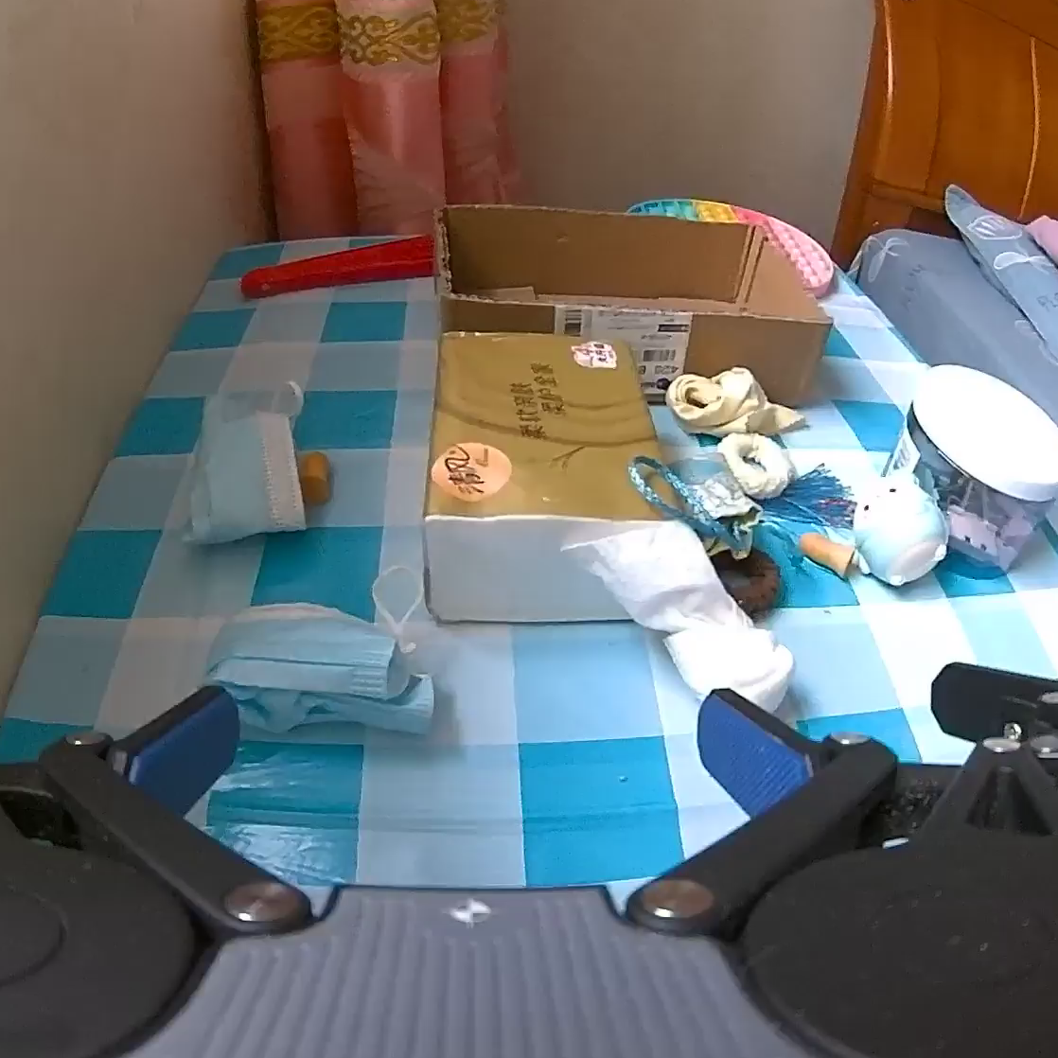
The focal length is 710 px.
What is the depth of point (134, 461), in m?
0.359
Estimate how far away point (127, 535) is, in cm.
32.1
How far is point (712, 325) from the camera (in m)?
0.351
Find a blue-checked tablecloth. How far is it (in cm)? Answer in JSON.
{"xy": [573, 725], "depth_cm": 25.1}
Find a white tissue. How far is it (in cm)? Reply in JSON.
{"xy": [696, 611], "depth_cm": 24.1}
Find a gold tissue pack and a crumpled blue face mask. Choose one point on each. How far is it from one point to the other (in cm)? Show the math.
Gold tissue pack: pixel (539, 450), depth ≈ 26.7 cm
Crumpled blue face mask: pixel (326, 673), depth ≈ 22.8 cm
Difference across the image ≈ 10.7 cm
Depth difference = 26.7 − 22.8 = 3.9 cm
Distance = √(difference across the image² + depth difference²) = √(10.7² + 3.9²) = 11.4 cm
